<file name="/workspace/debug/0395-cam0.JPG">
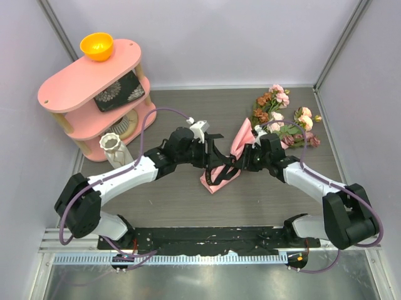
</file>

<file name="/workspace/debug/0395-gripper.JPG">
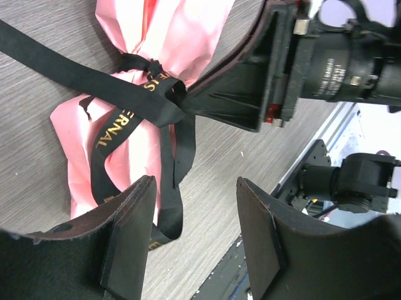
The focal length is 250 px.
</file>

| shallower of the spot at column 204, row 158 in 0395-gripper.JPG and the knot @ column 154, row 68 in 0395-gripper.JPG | knot @ column 154, row 68 in 0395-gripper.JPG |
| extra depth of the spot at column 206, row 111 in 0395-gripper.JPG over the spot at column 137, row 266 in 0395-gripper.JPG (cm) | 12.4 |
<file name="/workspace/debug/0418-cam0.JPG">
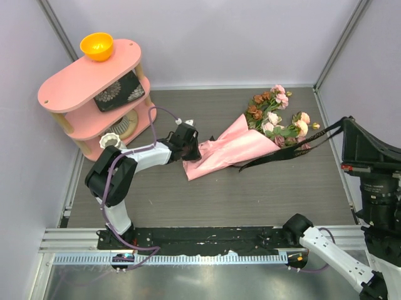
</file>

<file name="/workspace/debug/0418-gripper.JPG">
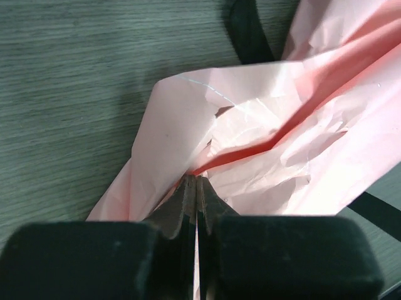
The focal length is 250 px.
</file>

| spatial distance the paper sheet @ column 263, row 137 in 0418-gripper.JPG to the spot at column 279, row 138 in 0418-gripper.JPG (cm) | 1.2 |
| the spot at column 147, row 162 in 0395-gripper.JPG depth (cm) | 21.7 |
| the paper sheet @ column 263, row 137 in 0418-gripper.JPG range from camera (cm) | 13.5 |
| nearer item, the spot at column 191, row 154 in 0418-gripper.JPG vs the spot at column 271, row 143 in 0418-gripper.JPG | spot at column 191, row 154 in 0418-gripper.JPG |
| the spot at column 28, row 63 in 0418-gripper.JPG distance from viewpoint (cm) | 12.0 |
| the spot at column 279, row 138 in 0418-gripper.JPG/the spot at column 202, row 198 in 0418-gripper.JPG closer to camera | spot at column 202, row 198 in 0418-gripper.JPG |
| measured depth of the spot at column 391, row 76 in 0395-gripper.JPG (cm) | 17.8 |
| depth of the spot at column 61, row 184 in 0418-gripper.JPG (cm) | 14.1 |
